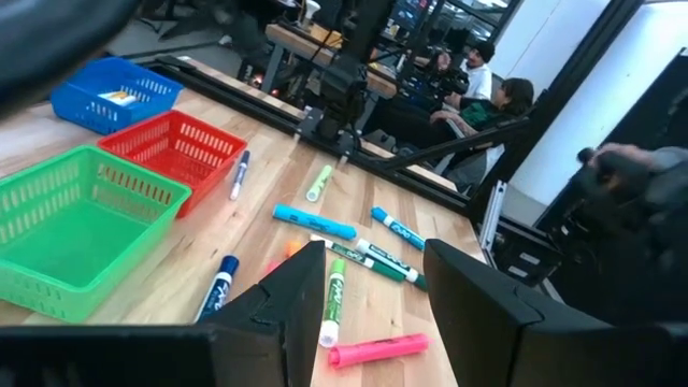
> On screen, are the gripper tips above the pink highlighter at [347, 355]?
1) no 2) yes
2)
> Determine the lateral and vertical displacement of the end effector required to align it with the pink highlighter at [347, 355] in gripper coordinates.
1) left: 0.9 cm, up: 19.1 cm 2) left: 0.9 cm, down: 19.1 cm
2)
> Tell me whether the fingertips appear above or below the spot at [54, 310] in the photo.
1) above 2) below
1)
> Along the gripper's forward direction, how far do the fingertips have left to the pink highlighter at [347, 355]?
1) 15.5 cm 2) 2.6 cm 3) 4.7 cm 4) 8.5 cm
1)
